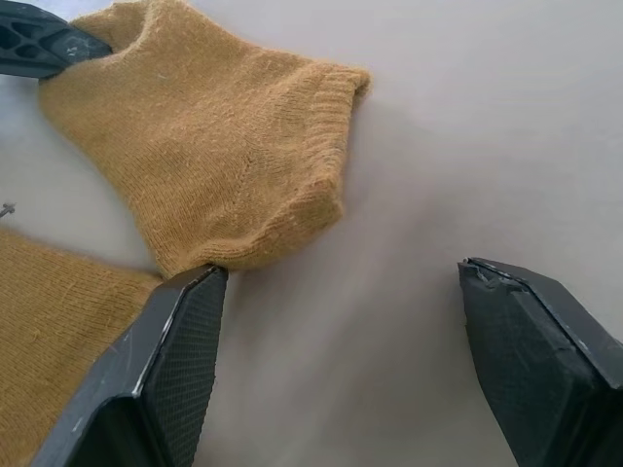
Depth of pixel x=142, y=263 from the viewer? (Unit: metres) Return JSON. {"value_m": 0.114}
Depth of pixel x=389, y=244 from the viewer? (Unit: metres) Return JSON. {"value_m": 0.106}
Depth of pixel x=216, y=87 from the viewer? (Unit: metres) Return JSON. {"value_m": 0.134}
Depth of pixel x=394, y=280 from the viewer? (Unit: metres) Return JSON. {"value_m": 0.102}
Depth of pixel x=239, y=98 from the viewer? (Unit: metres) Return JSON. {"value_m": 0.127}
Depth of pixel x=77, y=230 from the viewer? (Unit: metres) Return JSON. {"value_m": 0.131}
